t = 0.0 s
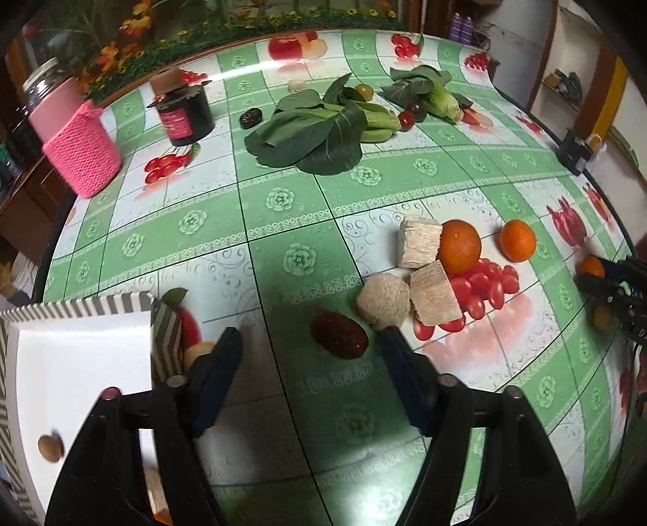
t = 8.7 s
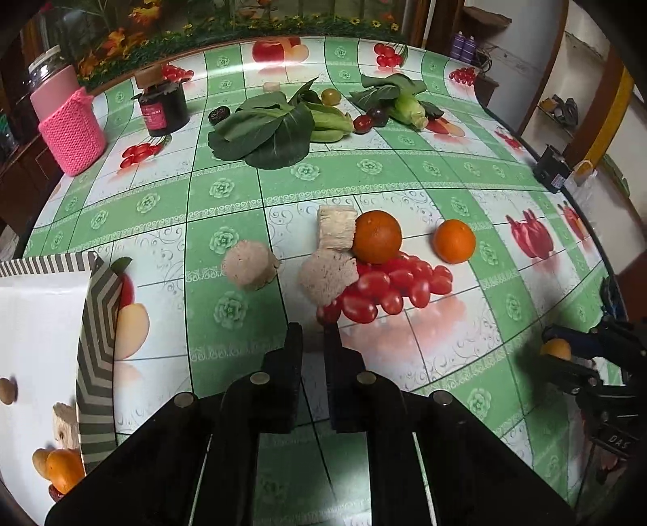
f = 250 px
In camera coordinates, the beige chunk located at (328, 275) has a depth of 5.2 in.
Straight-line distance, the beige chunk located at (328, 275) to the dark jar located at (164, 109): 10.3 in.
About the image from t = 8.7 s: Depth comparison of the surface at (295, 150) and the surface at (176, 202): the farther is the surface at (295, 150).
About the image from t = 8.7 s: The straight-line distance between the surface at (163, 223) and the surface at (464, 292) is 8.8 in.
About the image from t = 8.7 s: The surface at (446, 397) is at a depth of 2.5 in.
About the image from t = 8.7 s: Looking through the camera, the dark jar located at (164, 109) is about 8.1 in away.
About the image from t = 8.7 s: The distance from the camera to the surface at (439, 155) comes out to 9.1 in.
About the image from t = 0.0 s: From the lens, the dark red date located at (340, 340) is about 4.4 in away.
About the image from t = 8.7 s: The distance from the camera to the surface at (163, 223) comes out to 6.4 in.
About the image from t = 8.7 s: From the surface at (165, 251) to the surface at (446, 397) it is 6.9 in.
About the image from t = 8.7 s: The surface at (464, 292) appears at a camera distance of 5.8 in.
